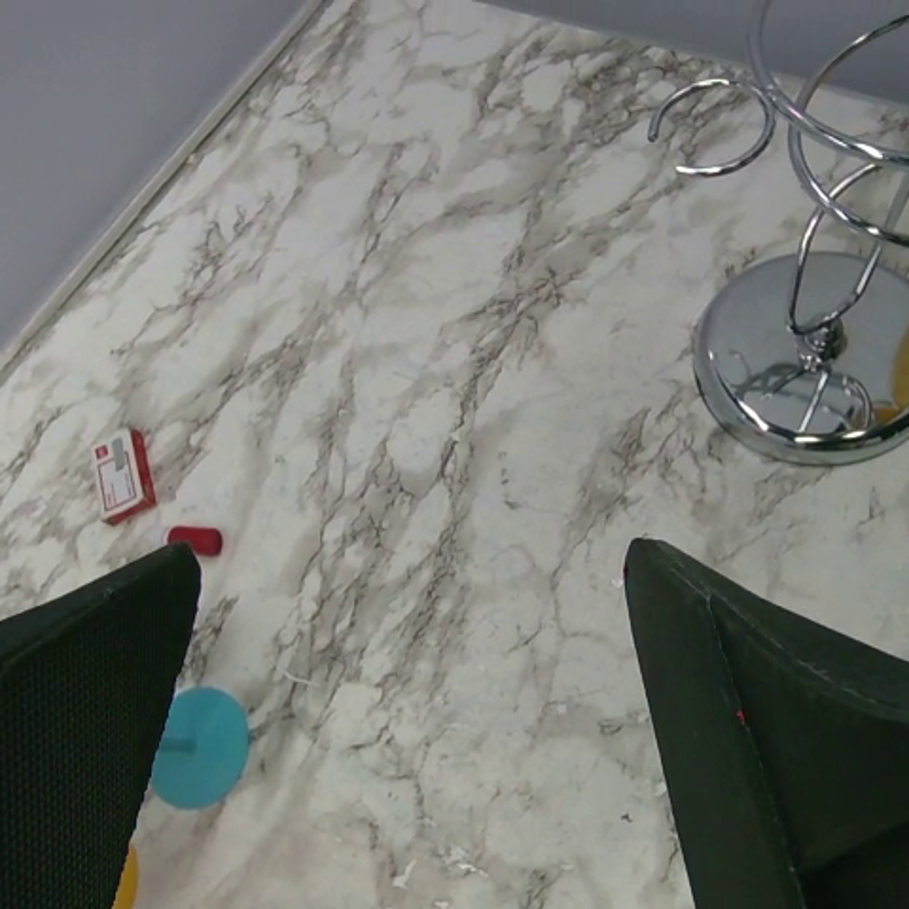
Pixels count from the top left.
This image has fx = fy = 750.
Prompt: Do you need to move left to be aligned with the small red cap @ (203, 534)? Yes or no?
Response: yes

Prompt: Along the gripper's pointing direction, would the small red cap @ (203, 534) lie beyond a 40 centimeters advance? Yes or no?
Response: no

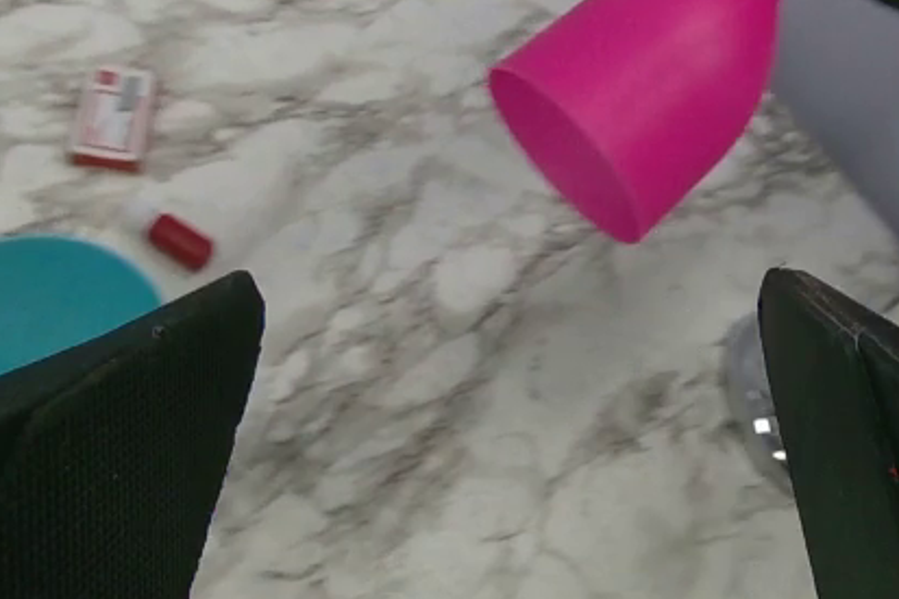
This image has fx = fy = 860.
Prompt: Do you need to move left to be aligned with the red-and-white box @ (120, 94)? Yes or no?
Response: yes

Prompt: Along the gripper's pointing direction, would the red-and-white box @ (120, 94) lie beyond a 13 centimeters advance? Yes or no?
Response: yes

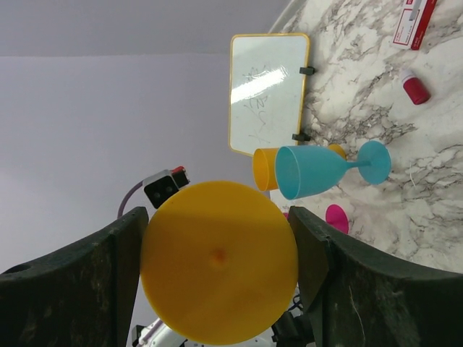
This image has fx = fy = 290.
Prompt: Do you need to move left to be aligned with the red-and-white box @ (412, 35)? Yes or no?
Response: no

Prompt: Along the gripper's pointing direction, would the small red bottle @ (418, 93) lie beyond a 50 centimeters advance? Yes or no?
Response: no

